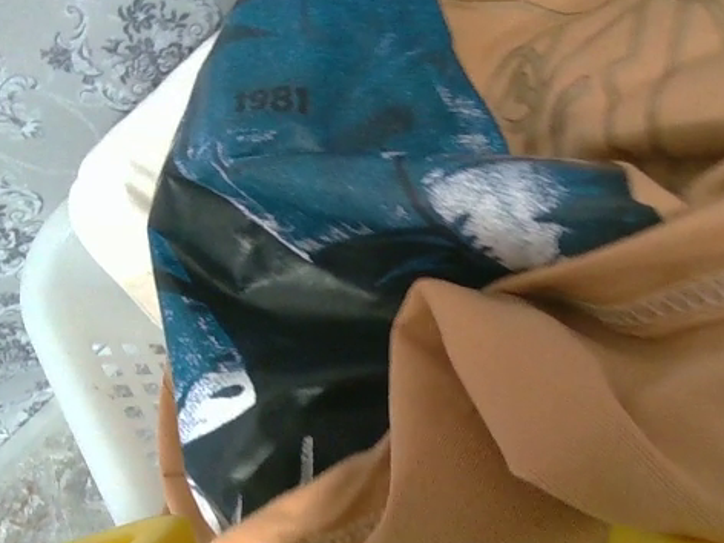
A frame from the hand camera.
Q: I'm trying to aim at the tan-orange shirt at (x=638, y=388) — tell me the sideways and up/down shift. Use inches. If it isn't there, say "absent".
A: The horizontal and vertical correction to target the tan-orange shirt at (x=638, y=388) is 1.3 in to the right and 1.0 in up.
